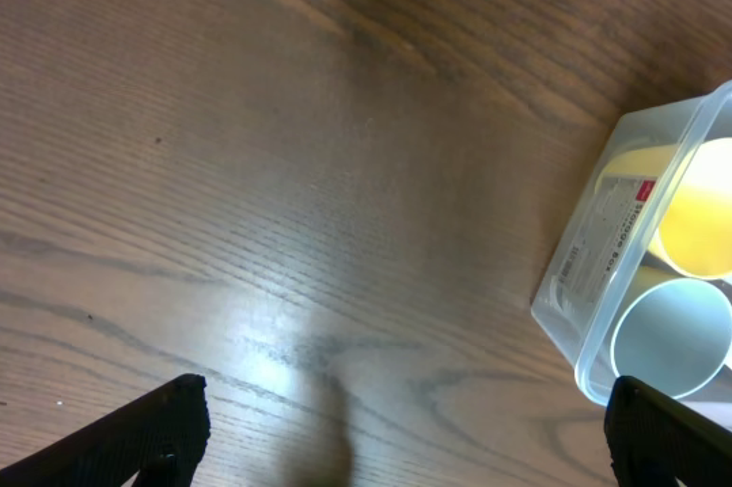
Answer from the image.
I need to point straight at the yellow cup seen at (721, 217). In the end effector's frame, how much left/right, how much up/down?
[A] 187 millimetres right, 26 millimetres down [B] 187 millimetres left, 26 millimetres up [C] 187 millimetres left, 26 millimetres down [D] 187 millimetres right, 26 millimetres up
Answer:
[A]
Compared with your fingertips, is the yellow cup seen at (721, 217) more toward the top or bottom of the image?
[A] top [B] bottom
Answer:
[A]
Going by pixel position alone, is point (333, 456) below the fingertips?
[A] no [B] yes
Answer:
[B]
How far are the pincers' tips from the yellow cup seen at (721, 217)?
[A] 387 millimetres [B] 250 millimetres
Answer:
[B]
